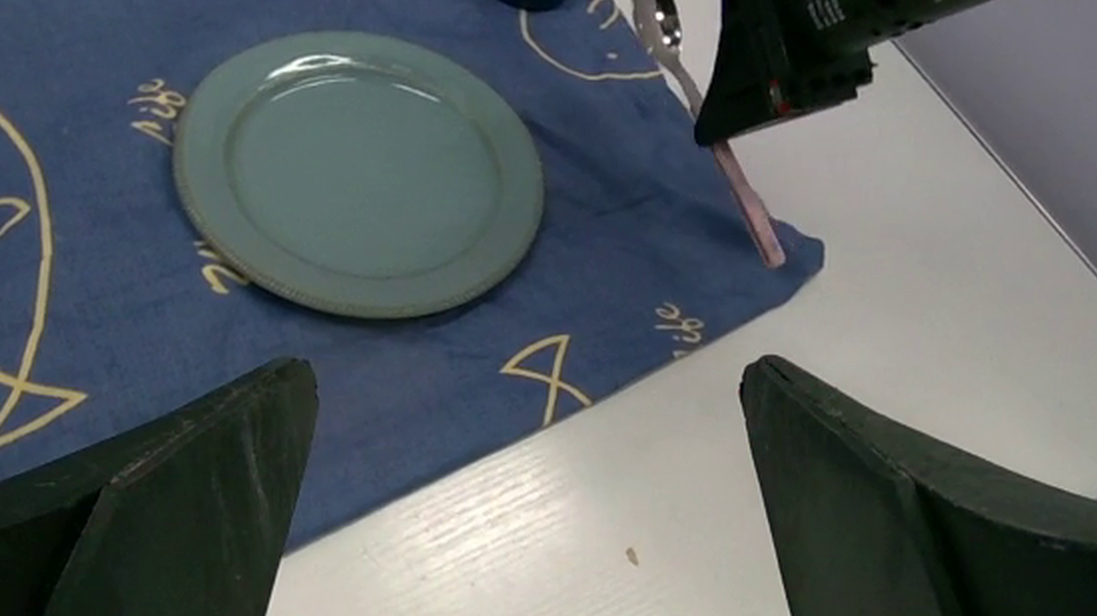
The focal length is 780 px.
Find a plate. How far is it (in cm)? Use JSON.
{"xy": [352, 170], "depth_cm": 47.8}
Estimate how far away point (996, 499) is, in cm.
7.8
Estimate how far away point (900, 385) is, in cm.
54.7
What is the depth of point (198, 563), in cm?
10.3
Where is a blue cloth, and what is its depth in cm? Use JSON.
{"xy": [78, 315], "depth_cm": 37.9}
